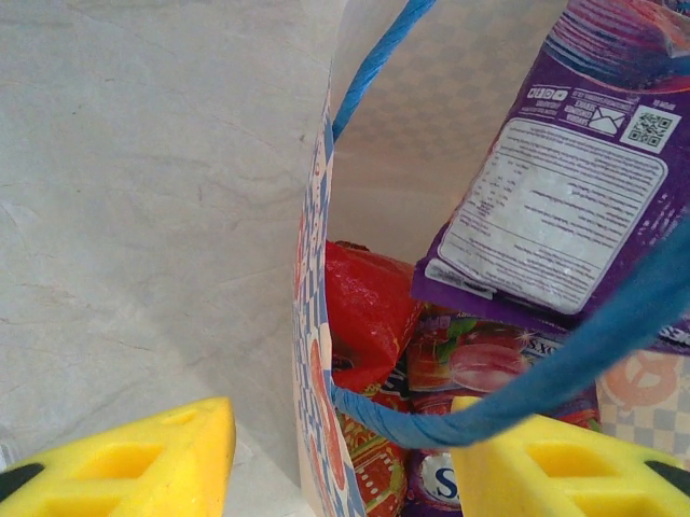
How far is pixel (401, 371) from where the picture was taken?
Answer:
~31.4 cm
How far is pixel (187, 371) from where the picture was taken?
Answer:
~34.6 cm
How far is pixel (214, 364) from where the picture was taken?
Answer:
~35.3 cm
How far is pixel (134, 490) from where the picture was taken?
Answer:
~5.7 cm
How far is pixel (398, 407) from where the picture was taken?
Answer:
~29.1 cm
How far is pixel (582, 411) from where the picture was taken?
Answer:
~25.6 cm
